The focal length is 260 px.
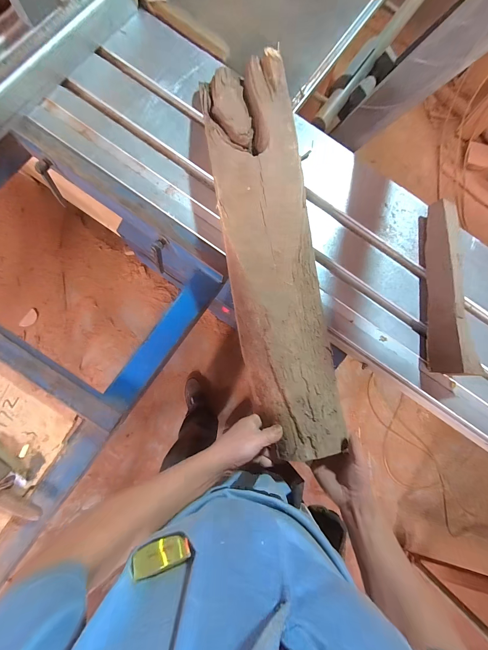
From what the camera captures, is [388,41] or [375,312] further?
[388,41]

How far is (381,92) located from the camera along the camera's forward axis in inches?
22.51

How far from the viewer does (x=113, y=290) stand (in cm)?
131.2

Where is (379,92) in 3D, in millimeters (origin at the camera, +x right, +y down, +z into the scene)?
(301, -518, 574)

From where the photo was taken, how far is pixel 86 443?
485 mm

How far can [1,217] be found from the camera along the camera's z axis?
128.3 cm

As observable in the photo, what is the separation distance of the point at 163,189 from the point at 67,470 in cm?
57.3

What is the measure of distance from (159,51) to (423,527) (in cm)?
209.9

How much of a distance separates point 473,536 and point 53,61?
7.928 ft

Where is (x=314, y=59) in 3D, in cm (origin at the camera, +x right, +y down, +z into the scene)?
(17.2, -64.8, 63.0)

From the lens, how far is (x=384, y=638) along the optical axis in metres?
0.205

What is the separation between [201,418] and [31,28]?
1.274 m

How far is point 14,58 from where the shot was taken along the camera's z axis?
47.9 centimetres

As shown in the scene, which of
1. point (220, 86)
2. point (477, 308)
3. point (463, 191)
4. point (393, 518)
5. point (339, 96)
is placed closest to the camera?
point (220, 86)

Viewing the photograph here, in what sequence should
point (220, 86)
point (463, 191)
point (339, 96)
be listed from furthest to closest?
1. point (463, 191)
2. point (339, 96)
3. point (220, 86)

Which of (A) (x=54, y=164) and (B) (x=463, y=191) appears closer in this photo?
(A) (x=54, y=164)

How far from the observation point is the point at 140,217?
1.720 feet

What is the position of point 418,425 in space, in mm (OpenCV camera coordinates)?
(933, 538, 1376)

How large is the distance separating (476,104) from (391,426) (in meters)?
1.933

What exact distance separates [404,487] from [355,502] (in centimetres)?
122.8

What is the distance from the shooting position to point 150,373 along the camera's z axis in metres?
0.529

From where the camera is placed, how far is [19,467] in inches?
17.85

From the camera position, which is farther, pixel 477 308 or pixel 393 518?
pixel 393 518
